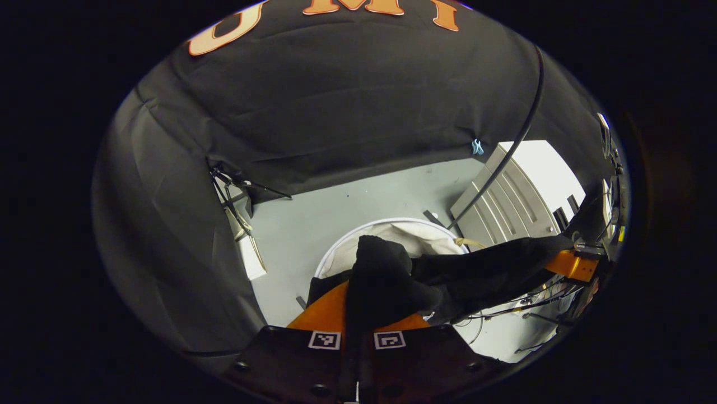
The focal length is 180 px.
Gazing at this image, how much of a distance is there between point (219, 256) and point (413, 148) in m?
1.300

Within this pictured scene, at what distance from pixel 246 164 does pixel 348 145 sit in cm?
56.9

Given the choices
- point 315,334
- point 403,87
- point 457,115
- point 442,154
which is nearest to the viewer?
point 315,334

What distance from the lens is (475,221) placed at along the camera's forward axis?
73.5cm

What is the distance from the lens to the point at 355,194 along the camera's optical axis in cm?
109.6

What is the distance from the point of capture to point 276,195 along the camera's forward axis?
1.093 m

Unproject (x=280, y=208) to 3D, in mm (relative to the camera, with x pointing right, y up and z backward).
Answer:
(-493, -26, -1079)

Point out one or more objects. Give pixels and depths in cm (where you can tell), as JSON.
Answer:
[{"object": "grey ribbed metal panel", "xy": [504, 202], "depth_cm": 51.7}, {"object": "black garment", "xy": [386, 278]}, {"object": "white round laundry hamper", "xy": [358, 231]}, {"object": "folded stand", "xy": [230, 203], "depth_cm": 82.2}]

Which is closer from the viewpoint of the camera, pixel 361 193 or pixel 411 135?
pixel 411 135

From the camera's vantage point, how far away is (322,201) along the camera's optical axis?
1084 mm

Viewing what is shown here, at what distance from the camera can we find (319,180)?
1.085 meters

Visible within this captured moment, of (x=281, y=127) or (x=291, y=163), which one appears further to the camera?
(x=291, y=163)

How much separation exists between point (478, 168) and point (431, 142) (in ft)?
1.755

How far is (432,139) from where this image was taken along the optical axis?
100.3 centimetres

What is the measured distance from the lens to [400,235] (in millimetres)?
510

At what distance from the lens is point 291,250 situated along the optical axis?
36.19 inches

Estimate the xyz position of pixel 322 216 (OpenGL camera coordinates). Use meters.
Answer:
(-0.205, -0.080, -1.028)

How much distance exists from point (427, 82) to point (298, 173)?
2.962 feet
